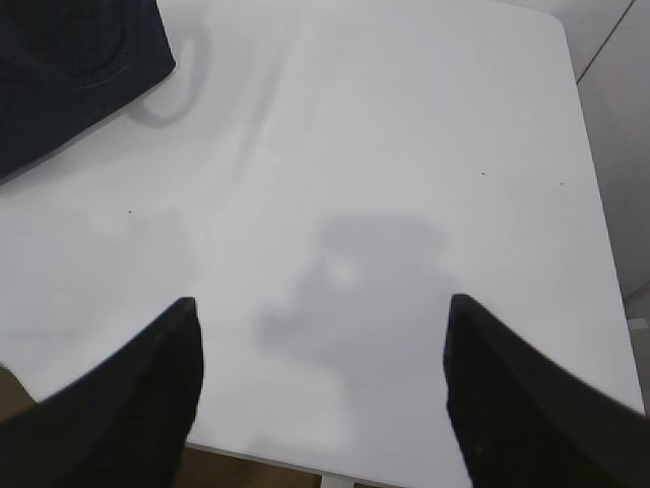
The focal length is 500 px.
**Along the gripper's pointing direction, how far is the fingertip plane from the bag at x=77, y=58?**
27 cm.

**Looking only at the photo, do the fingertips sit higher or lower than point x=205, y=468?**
Higher.

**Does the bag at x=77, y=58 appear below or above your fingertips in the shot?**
Above.

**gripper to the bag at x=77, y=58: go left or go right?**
Left.

